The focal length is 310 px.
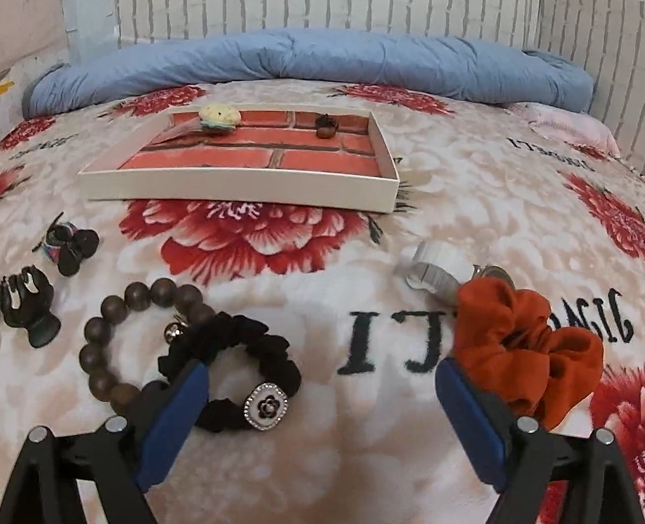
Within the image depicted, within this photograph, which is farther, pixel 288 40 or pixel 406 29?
pixel 406 29

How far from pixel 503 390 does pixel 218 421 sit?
0.450 ft

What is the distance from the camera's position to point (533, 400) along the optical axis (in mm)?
111

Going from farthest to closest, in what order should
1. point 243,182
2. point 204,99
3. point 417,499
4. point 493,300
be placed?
1. point 204,99
2. point 243,182
3. point 493,300
4. point 417,499

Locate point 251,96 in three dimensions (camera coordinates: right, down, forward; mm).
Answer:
(-149, -353, 583)

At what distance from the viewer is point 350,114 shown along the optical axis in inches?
17.04

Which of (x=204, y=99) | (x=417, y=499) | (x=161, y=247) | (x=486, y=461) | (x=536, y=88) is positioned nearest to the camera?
(x=486, y=461)

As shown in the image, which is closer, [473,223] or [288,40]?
[473,223]

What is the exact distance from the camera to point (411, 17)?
36.07 inches

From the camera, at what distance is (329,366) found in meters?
0.161

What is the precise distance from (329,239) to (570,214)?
0.331 m

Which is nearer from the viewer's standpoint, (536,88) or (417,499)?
(417,499)

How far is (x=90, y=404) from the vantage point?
4.94 inches

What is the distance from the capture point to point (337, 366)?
0.530ft

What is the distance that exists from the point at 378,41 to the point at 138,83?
704 mm

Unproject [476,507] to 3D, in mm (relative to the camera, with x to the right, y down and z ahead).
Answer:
(73, 114, 98)

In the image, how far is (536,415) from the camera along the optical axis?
0.113m

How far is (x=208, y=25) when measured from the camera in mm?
912

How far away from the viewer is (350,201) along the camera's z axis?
0.882 ft

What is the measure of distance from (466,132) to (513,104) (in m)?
0.462

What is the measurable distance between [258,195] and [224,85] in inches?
24.33

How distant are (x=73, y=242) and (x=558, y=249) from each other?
45.3 cm

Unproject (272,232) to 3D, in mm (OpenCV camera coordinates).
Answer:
(-40, -24, 248)
